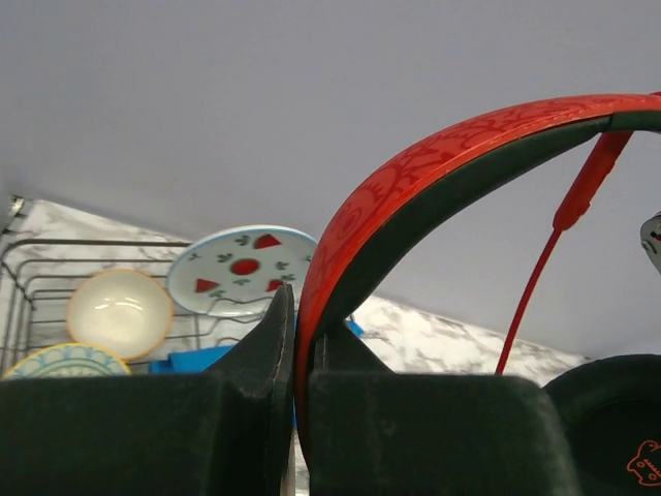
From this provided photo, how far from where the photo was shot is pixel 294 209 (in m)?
0.572

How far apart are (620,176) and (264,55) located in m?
0.436

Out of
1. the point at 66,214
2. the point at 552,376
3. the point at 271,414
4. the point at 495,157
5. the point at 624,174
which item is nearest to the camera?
the point at 271,414

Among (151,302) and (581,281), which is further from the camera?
(581,281)

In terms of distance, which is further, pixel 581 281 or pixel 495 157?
pixel 581 281

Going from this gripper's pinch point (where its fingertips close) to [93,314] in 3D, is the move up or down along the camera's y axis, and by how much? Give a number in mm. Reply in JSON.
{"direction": "down", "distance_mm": 56}

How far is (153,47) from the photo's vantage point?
1.273ft

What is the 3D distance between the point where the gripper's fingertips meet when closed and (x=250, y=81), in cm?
33.6

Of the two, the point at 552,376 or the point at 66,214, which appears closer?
the point at 66,214

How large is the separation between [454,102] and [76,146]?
0.454 metres

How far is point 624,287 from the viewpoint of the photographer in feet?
2.246

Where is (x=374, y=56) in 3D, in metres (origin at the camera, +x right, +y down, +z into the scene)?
(0.039, -0.187, 0.383)

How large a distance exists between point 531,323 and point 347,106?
24.40 inches

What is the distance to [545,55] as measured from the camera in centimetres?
37.6

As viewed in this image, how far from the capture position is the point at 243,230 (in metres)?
0.452

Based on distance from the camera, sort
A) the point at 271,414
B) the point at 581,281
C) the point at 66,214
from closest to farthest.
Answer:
the point at 271,414 < the point at 66,214 < the point at 581,281

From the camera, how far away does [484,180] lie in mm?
93

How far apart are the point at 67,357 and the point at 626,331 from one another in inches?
37.88

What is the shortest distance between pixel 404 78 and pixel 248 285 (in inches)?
13.14

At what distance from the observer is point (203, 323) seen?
57.2 centimetres

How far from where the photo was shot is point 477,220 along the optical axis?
568 mm

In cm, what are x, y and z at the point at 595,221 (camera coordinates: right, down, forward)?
(36.1, -4.3, 55.2)

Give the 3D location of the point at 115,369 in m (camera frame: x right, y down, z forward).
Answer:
(-0.234, 0.125, 0.430)

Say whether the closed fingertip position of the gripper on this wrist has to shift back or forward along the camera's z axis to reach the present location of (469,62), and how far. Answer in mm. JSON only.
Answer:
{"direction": "forward", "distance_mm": 236}

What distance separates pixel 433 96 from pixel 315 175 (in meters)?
0.173

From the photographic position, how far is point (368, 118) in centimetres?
43.9

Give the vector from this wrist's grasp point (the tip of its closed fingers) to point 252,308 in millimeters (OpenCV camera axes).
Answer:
(-112, 63, 446)
